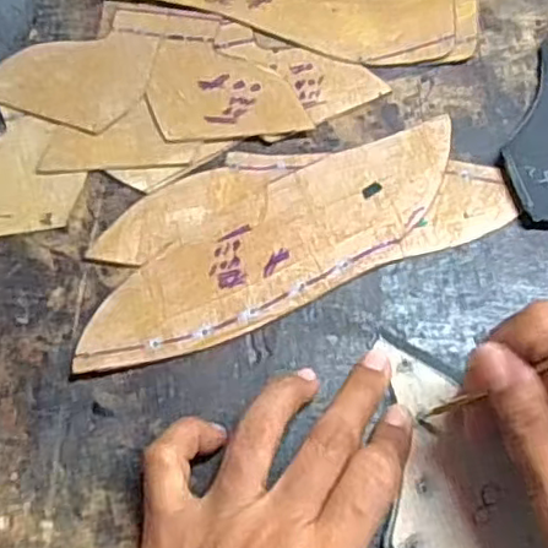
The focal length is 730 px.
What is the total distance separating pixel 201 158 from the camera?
1.232 ft

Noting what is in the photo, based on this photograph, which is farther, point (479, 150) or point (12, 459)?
point (479, 150)

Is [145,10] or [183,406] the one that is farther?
[145,10]

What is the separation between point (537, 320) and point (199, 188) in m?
0.18

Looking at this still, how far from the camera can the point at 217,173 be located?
14.69 inches

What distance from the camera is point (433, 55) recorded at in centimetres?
40.0

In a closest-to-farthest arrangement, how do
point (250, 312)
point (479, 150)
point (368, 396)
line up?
point (368, 396) < point (250, 312) < point (479, 150)

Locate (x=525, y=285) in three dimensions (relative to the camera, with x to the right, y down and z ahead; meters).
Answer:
(0.120, 0.005, 0.350)

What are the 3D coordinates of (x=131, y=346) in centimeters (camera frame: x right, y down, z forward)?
(-6.2, 3.0, 33.5)

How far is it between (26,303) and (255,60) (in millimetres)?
175

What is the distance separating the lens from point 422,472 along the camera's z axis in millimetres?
312

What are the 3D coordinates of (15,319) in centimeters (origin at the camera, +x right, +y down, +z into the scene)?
(-11.6, 1.9, 34.4)

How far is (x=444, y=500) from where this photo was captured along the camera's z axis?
0.31 meters

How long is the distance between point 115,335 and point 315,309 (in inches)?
3.56

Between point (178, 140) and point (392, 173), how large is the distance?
0.11m

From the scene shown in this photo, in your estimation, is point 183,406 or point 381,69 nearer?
point 183,406

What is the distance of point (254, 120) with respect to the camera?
0.38 meters

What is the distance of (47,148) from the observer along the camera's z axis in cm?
37.7

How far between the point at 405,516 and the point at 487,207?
152 millimetres

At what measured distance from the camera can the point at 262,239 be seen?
35.7cm

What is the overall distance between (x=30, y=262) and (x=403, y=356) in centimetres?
18.0

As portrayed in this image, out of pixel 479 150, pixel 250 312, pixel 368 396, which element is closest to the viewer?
pixel 368 396

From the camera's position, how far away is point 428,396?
32.5cm
